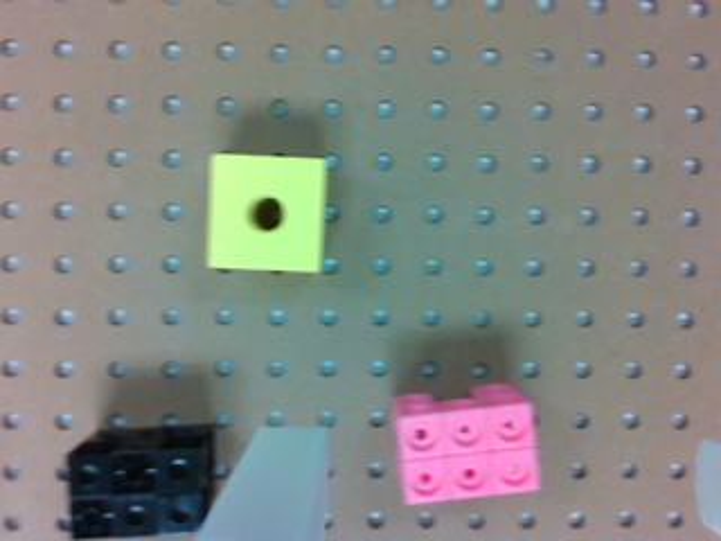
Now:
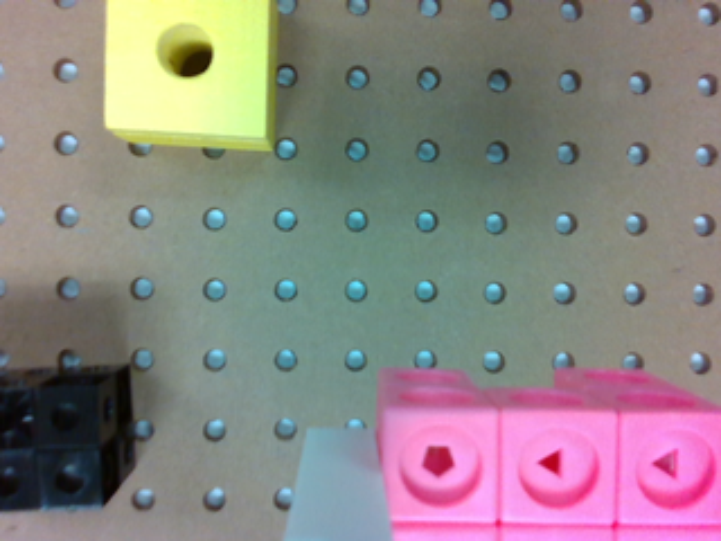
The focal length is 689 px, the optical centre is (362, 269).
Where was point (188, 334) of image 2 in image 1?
[257, 401]
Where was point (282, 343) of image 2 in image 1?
[324, 407]
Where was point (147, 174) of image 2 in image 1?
[228, 286]
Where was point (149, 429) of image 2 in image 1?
[226, 470]
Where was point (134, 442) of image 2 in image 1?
[215, 480]
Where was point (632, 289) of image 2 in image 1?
[582, 367]
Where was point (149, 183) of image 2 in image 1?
[229, 292]
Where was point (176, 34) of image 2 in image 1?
[257, 201]
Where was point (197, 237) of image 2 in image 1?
[264, 331]
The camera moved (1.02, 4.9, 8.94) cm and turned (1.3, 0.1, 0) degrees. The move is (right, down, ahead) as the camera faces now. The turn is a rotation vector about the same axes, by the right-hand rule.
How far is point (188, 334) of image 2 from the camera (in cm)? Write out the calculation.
In image 1: (257, 401)
Lens distortion: small
Corrected for the turn = (257, 401) rotated by (-1.3, -0.1, 0) degrees = (255, 417)
Parallax in y = 417 − 334 = 83 px
Pixels from centre = 417 − 269 = 148 px
Depth = (focal length × move down − pixels from centre × move ahead) / parallax = (689 × 4.9 − 148 × 8.94) / 83 = (3376.1 − 1323.12) / 83 = 2052.98 / 83 = 24.7 cm
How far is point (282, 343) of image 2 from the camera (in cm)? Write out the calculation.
In image 1: (324, 407)
Lens distortion: small
Corrected for the turn = (324, 407) rotated by (-1.3, -0.1, 0) degrees = (323, 423)
Parallax in y = 423 − 343 = 80 px
Pixels from centre = 423 − 269 = 154 px
Depth = (focal length × move down − pixels from centre × move ahead) / parallax = (689 × 4.9 − 154 × 8.94) / 80 = (3376.1 − 1376.76) / 80 = 1999.34 / 80 = 25.0 cm
